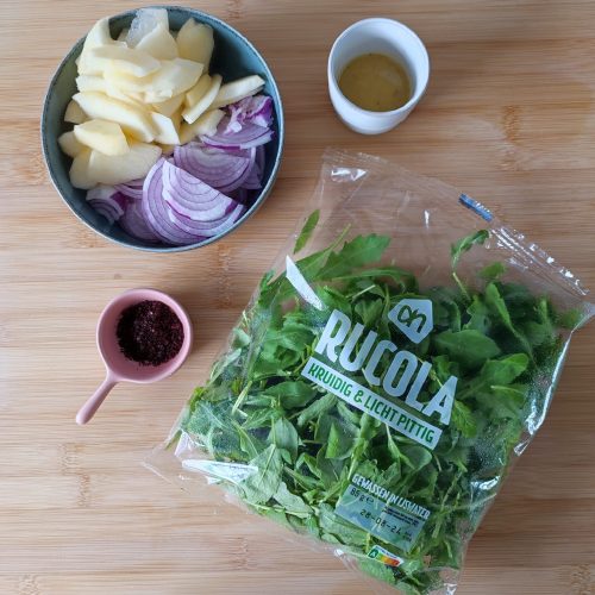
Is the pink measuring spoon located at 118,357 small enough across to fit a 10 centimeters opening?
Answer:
yes
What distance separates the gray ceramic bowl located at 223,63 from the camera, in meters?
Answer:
0.652 meters
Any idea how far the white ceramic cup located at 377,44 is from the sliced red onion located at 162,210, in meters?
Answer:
0.171 meters
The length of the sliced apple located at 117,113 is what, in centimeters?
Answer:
5.3 centimeters
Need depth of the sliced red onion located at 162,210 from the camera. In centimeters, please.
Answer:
63.4 centimeters
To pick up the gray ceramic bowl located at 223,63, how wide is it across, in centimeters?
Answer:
14.9 centimeters
